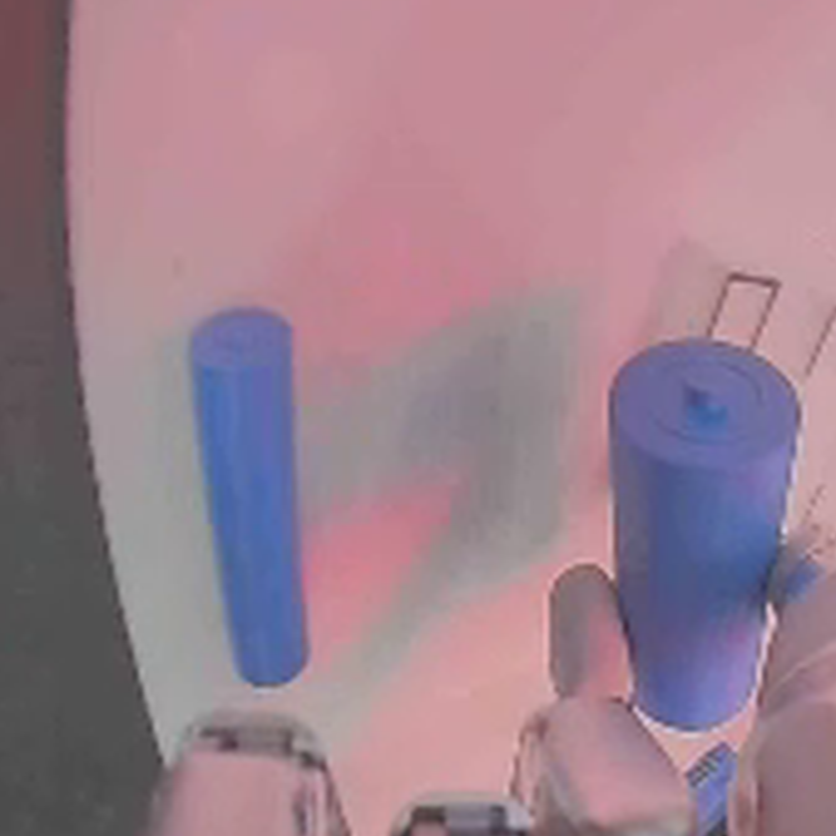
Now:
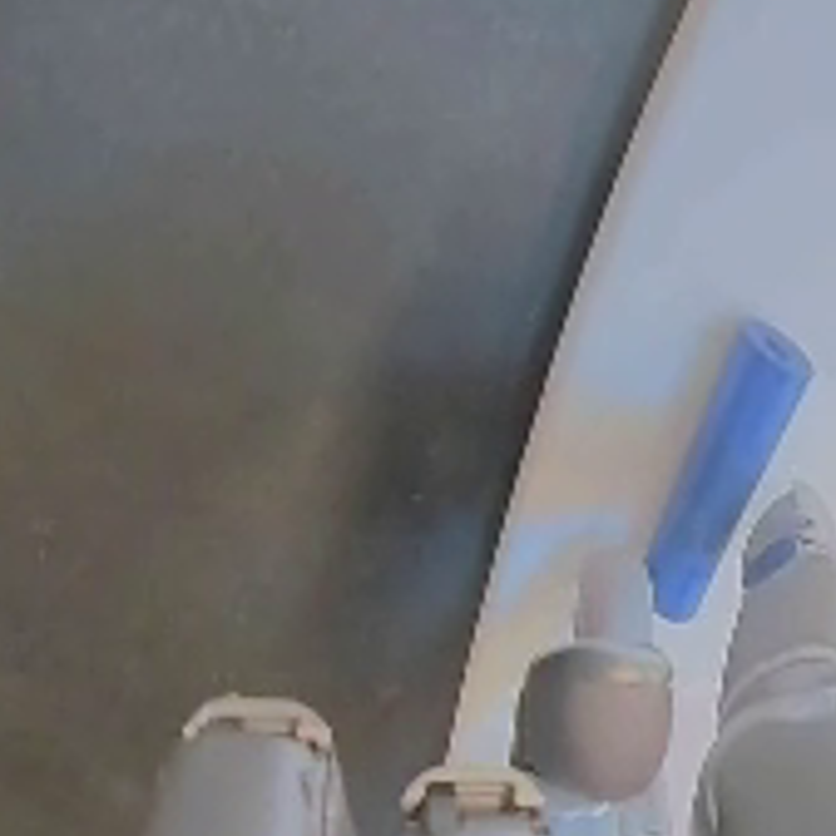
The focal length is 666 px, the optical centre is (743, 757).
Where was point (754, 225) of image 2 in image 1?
[251, 226]
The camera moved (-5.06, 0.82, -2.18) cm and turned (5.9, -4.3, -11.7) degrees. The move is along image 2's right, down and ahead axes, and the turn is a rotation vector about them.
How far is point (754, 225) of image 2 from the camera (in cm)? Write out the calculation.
Match in image 1: (251, 226)
Lens distortion: too large to triangulate
Depth ~ 9.7 cm
